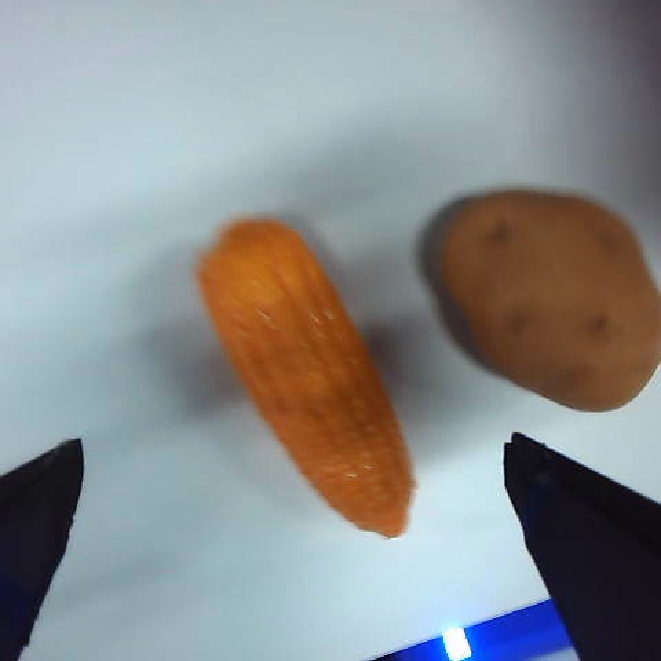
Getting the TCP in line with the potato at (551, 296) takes 0.08 metres to the right and 0.01 metres up.
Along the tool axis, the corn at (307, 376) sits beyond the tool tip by 0.08 metres.
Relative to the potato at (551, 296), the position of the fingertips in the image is lower.
